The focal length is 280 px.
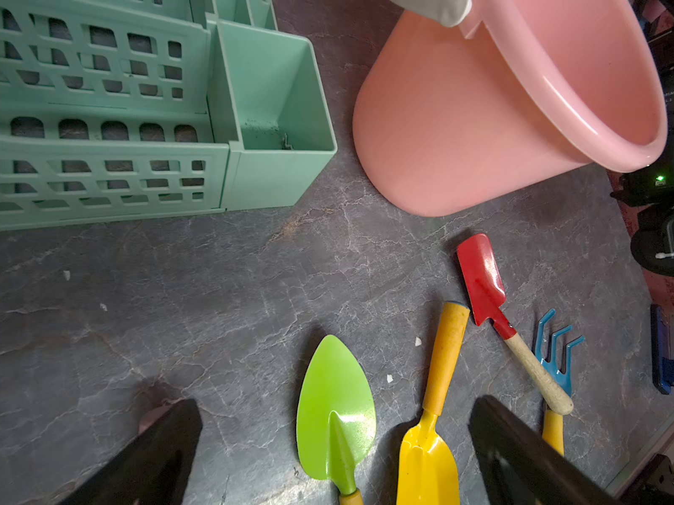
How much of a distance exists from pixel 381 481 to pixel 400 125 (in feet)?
0.928

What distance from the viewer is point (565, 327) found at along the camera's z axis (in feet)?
1.276

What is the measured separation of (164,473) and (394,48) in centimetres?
27.3

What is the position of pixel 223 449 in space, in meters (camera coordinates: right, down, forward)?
(-0.080, 0.130, 0.200)

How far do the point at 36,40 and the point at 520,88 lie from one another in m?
0.264

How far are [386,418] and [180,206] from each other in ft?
0.793

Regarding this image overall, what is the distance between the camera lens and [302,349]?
24.0cm

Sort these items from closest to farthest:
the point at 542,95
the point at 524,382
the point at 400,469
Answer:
the point at 542,95, the point at 400,469, the point at 524,382

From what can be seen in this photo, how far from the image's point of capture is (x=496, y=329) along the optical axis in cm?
34.3

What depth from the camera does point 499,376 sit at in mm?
335

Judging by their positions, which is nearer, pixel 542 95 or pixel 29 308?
pixel 542 95

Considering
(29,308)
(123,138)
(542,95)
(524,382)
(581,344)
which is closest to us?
(542,95)

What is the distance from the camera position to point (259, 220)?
247 mm

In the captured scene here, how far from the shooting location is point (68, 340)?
0.176 m

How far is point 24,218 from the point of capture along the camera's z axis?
16.8 cm

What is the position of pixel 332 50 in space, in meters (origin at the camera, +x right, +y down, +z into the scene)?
(-0.005, -0.223, 0.332)

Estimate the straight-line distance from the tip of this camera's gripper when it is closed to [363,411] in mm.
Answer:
168

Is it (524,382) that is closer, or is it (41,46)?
(41,46)

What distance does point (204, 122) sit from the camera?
0.239 m

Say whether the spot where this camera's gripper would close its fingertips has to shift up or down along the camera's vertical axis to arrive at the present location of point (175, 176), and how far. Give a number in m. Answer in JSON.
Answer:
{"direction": "up", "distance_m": 0.093}

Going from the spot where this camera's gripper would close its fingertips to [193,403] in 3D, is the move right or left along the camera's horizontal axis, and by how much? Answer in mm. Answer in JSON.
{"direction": "left", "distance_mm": 46}

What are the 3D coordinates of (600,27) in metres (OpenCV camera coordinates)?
(0.231, -0.186, 0.249)

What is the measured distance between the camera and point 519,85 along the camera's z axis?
154mm

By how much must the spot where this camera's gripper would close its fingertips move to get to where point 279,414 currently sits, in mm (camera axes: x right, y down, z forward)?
(-44, 68, 125)

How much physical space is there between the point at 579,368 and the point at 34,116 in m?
0.638

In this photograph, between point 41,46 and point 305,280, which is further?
point 305,280

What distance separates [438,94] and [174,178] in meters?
0.179
